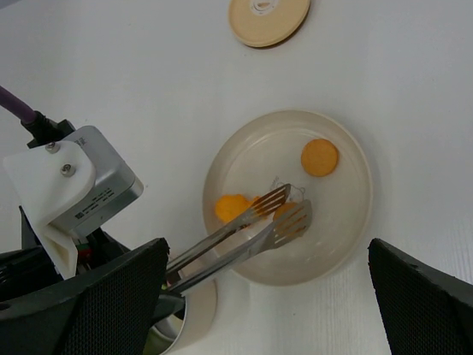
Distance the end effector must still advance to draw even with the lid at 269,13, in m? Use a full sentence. Ignoring sideways offset, the lid at 269,13 is ahead of the fingertips along the tool axis by 0.380m.
